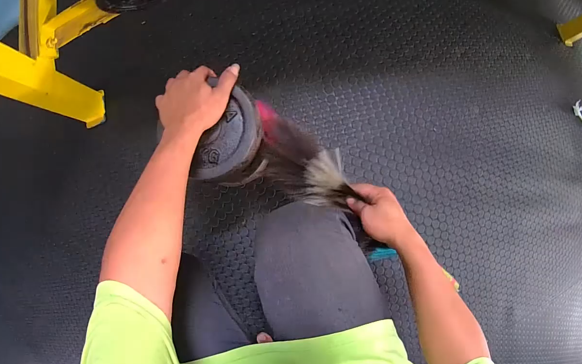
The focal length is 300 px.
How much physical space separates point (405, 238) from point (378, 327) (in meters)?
0.124

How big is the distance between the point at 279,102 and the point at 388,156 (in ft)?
0.884

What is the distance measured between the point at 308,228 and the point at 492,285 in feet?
2.072

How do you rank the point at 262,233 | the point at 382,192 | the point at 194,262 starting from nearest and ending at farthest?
1. the point at 262,233
2. the point at 382,192
3. the point at 194,262

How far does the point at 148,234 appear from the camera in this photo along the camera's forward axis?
26.8cm

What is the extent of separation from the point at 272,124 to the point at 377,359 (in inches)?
14.69

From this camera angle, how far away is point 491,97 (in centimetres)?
64.7

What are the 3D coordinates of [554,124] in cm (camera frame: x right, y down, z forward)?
(82.7, -19.1, 64.9)

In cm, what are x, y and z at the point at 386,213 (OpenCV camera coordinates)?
(13.0, 4.3, 39.0)

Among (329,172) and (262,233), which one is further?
(329,172)

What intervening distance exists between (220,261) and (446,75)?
702 mm

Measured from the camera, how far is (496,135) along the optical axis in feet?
2.100

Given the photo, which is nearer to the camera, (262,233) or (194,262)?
(262,233)

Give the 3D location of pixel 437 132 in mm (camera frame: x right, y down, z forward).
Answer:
(344, -119, 635)

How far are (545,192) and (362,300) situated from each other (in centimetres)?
74.5

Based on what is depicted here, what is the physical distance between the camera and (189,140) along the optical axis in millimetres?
349

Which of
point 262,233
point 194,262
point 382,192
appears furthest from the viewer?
point 194,262

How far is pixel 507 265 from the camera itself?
0.629m

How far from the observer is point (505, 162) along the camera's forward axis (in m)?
0.640

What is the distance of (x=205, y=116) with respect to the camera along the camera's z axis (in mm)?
372

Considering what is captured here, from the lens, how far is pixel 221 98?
388mm

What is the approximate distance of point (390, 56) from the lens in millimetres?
645

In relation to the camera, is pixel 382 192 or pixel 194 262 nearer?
pixel 382 192
